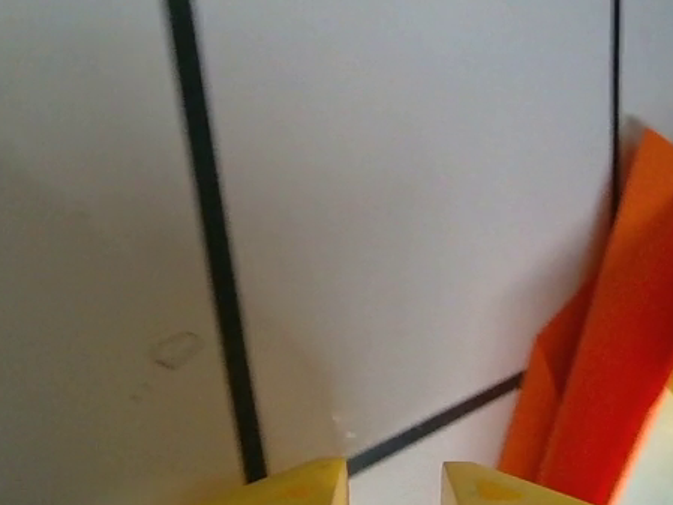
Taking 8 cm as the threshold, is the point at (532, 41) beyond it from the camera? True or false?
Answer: True.
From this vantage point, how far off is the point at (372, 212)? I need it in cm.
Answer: 9.7 cm.
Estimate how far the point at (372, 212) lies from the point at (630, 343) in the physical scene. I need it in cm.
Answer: 8.8 cm.
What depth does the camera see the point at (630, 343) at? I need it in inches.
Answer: 5.7 in.
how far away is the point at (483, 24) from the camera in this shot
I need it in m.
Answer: 0.106 m.
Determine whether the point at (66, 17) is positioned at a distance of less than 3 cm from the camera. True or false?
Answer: False.
